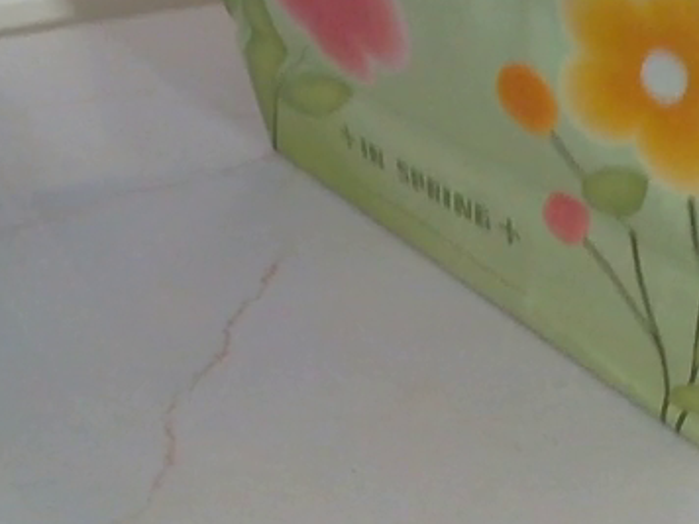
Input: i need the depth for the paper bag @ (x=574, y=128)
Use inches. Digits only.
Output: 6.3
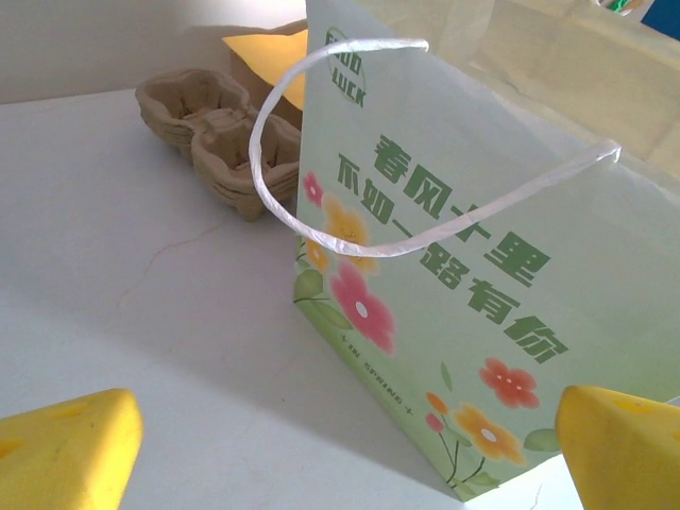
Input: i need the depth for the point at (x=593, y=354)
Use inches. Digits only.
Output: 5.9
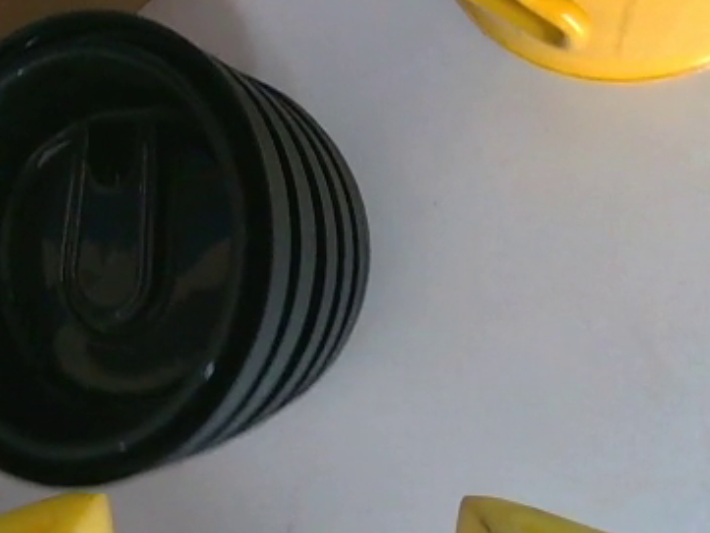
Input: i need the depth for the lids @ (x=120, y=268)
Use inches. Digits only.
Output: 6.2
